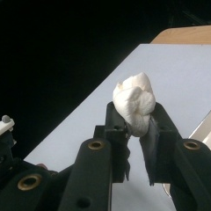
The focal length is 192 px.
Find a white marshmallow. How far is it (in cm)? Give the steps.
Position in the image: (134, 102)
Opposite edges: (119, 114), (154, 97)
Apparent size = √((154 - 119)² + (114 - 97)²) = 39 px
Physical size ≈ 1.9 cm
Depth = focal length · physical size / apparent size = 192 · 1.9 / 39 = 9.4 cm
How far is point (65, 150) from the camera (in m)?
0.400
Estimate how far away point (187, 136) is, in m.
0.264
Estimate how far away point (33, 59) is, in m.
0.950
